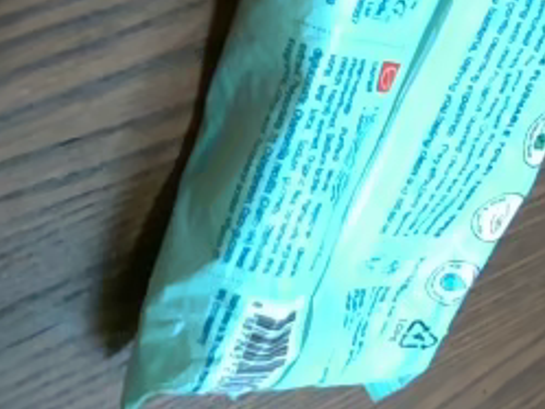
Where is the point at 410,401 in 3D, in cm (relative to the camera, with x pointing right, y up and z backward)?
(4.1, -5.9, -20.7)

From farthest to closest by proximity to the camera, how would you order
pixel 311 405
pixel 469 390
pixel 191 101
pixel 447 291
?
pixel 469 390 → pixel 311 405 → pixel 447 291 → pixel 191 101

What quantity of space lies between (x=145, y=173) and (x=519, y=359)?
14.5cm

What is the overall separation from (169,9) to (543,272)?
13.8 centimetres

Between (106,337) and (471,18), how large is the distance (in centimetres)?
9.7

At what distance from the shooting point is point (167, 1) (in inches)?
4.91

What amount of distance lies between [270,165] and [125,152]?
30 millimetres

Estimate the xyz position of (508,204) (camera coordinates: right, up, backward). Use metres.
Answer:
(0.051, 0.000, -0.150)

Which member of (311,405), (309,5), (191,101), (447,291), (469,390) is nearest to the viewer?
(309,5)

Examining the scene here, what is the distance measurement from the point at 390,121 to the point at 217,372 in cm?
5.7

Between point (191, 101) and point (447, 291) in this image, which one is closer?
point (191, 101)

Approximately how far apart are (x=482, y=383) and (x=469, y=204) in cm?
9.8

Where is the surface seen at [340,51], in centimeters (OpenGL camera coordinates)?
(1.1, 2.4, -11.5)

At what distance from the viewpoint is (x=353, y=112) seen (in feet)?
0.396

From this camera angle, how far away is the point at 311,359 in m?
0.149

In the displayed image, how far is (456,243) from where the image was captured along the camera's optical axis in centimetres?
15.1

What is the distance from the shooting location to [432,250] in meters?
0.149

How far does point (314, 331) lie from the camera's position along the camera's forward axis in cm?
14.4

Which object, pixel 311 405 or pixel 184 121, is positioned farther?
pixel 311 405

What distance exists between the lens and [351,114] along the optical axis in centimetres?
12.1

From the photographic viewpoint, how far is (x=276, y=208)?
12.4cm

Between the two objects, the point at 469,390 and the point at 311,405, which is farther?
the point at 469,390

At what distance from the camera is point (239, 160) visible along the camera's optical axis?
0.123 m
